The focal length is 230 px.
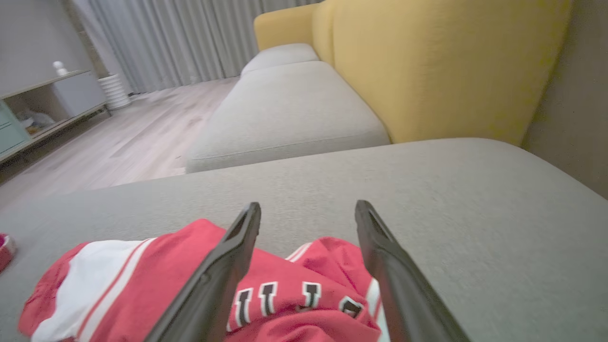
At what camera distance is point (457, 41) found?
42.6 cm

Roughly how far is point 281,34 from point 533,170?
9.128ft

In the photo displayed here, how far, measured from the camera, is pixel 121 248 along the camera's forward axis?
0.233m

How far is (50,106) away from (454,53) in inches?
120.63

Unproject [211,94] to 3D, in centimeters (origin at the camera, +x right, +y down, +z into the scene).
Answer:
(-105.1, -108.7, 263.9)

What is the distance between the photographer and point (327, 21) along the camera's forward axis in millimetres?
1411

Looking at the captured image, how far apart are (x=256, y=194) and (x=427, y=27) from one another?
45.4cm

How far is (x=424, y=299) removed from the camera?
6.3 centimetres

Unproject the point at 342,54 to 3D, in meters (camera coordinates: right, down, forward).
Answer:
(0.188, -0.679, 1.158)

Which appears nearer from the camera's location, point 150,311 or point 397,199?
point 150,311

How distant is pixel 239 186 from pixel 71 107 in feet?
9.071

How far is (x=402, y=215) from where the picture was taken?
11.03 inches

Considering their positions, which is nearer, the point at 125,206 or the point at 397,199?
the point at 397,199

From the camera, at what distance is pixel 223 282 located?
71 mm

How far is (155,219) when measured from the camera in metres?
0.338

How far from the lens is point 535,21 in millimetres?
403

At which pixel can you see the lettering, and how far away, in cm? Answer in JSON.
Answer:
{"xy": [308, 295], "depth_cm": 16.7}

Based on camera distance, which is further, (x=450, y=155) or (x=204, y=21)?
(x=204, y=21)
